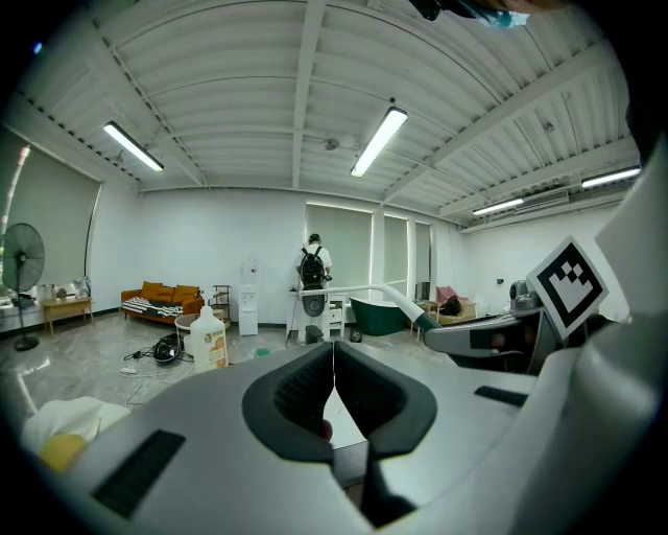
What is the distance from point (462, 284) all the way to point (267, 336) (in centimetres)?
582.7

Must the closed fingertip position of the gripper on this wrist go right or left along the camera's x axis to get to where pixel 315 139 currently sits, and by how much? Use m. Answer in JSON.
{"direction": "left", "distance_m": 0.264}

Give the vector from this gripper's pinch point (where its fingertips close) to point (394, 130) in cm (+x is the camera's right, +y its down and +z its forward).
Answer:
(63.4, -149.0, 120.9)

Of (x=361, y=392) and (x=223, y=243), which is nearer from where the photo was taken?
(x=361, y=392)

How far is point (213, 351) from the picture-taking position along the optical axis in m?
0.399

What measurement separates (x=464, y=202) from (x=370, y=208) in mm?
2447

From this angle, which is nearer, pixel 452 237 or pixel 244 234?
pixel 244 234

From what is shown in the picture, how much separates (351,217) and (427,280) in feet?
9.387

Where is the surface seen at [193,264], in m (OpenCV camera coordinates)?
(-2.776, -0.004, 2.542)

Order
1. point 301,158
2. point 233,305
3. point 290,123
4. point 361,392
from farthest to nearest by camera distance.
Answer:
point 233,305 → point 301,158 → point 290,123 → point 361,392

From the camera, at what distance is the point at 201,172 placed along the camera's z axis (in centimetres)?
231.9

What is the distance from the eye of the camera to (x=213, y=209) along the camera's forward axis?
8.864 ft

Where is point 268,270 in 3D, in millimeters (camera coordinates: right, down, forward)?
(-1269, 98, 2971)

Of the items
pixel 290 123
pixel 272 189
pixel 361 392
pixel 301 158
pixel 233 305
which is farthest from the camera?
pixel 272 189

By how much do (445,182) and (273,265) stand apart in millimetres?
3915

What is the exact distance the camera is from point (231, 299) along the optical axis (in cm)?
272.8

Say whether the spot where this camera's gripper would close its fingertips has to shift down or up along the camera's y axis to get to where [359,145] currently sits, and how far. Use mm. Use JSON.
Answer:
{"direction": "up", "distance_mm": 1600}

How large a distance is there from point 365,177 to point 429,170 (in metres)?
1.220

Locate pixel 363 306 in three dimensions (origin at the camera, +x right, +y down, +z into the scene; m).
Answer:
(0.569, 0.784, 2.895)

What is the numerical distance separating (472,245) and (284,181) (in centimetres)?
599.0

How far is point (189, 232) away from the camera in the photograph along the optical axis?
253.3 centimetres

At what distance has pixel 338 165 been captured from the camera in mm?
2564

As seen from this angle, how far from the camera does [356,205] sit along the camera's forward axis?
3.592 metres

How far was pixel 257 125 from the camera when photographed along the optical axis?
4.998 feet

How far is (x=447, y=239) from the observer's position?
4337 mm

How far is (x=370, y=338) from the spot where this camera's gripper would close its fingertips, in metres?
3.022

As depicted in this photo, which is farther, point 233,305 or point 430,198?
point 430,198
